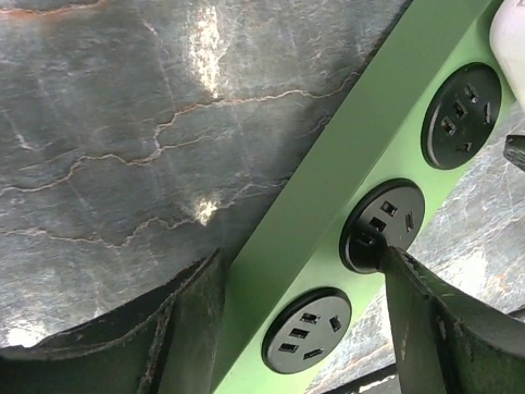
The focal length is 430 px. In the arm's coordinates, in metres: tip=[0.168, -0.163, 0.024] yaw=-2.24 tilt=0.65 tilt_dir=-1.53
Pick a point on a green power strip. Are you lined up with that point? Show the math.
Green power strip: at (370, 146)
Where the gripper would land, going straight down: (304, 256)
Gap right in the picture ≈ 0.020 m
Gap up in the picture ≈ 0.039 m
Picture right, in the arm's axes = (cos(yaw), sin(yaw)) = (cos(-2.24), sin(-2.24)) = (-0.620, -0.784)
Picture up, in the arm's axes = (-sin(yaw), cos(yaw)) = (0.784, -0.620)
Move = gap right * picture right + gap up * picture up = 0.020 * (-0.620, -0.784) + 0.039 * (0.784, -0.620) = (0.018, -0.040) m
New position = tip + move = (0.168, -0.163) + (0.018, -0.040) = (0.186, -0.203) m
Length of the move = sqrt(0.018^2 + (-0.040)^2) = 0.044 m
Lined up (within 0.02 m)? 0.044 >= 0.02, so no
